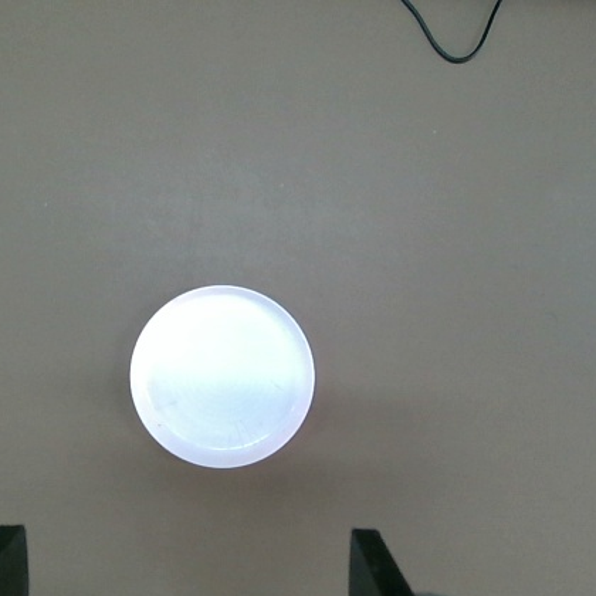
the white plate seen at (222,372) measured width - 187 millimeters
